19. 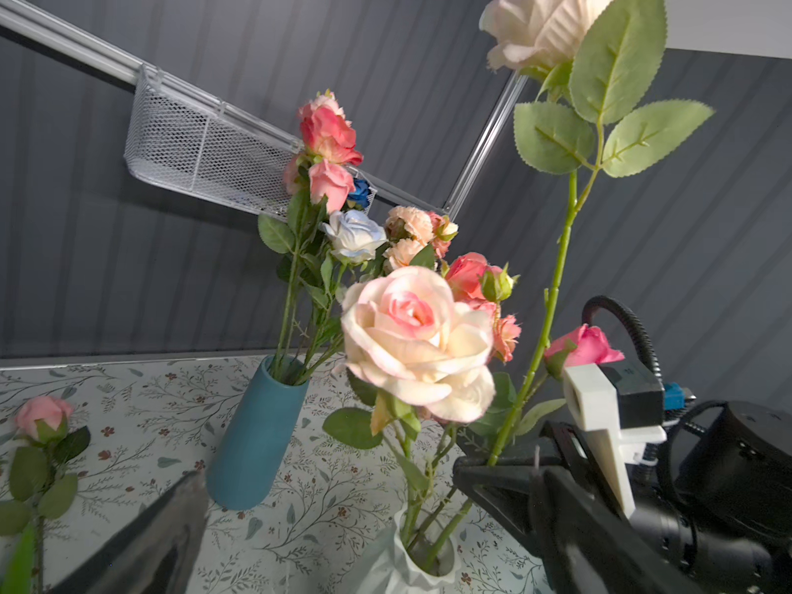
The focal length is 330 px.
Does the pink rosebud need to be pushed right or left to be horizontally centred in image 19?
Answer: right
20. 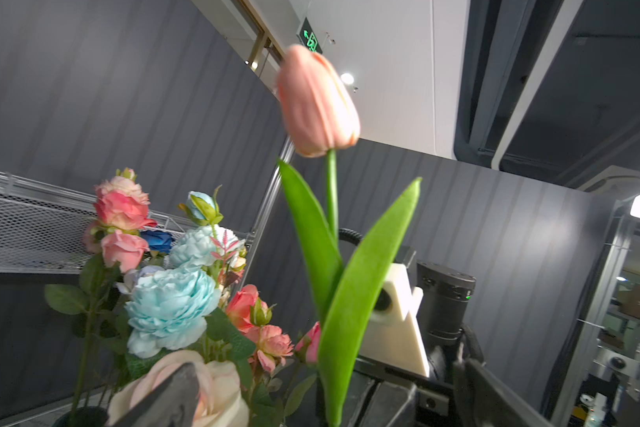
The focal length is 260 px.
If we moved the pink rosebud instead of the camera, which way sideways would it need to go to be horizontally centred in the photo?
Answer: right
